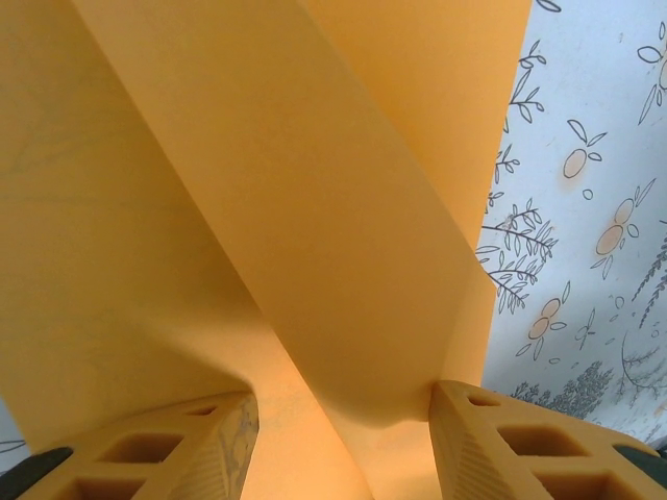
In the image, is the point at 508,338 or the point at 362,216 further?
the point at 508,338

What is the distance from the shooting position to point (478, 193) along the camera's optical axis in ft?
0.313

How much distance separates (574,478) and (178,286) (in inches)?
2.69

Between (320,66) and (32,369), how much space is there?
0.067 m

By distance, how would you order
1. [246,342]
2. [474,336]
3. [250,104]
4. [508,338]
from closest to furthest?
[250,104] < [246,342] < [474,336] < [508,338]

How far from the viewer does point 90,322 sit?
6.7 cm

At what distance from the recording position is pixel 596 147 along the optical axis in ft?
0.357

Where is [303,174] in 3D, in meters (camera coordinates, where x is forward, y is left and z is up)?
(0.069, 0.004, 0.013)

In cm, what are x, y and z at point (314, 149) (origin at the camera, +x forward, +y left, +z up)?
(6.7, 0.2, 1.6)

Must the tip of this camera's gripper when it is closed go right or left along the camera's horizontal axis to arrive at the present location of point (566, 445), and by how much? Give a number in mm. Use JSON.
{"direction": "right", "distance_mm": 37}

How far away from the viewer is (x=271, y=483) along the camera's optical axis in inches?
4.17

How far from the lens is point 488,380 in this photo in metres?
0.139

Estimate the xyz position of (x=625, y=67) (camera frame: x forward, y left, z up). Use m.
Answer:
(0.100, -0.073, 0.045)

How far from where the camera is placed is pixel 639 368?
208mm

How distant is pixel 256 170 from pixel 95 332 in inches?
1.51

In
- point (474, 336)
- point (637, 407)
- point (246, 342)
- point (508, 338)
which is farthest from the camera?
point (637, 407)

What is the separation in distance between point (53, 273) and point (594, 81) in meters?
0.119

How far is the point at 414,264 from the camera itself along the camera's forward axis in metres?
0.085

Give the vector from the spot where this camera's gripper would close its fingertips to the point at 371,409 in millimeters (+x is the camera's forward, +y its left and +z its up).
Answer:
(7, -9, -5)

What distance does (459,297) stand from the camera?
3.83 inches

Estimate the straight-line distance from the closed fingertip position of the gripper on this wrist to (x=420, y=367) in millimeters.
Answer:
22

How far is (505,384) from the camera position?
0.147 meters

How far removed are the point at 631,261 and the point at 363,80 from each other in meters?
0.136

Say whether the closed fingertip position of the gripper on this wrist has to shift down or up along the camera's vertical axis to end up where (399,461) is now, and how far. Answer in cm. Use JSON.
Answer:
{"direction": "down", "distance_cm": 2.6}

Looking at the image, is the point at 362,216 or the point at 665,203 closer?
the point at 362,216

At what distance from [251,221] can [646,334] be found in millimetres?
208
